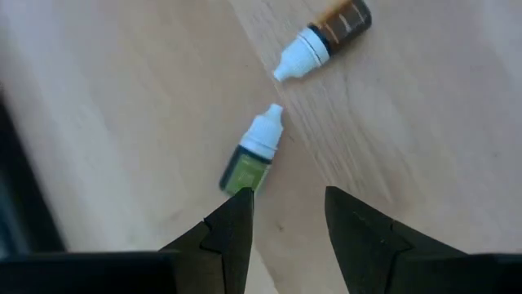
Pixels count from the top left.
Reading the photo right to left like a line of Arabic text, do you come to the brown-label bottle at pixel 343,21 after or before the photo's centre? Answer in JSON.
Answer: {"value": "before"}
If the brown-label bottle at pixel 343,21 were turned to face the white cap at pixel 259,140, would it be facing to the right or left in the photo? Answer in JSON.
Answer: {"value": "left"}
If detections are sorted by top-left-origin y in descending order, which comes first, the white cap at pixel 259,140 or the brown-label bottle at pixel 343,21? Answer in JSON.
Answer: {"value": "the white cap"}
